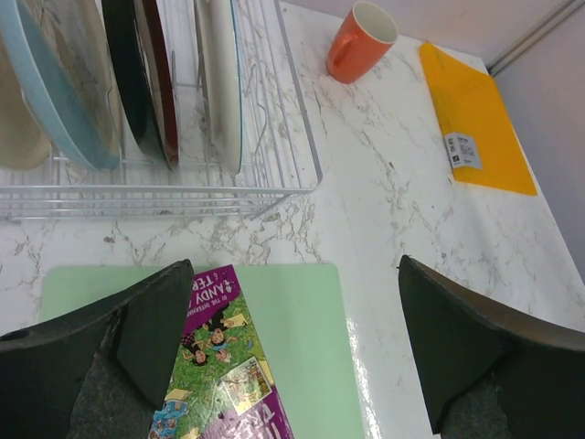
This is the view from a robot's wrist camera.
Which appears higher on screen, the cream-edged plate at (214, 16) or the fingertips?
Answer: the cream-edged plate at (214, 16)
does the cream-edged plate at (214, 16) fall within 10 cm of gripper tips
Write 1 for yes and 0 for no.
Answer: 0
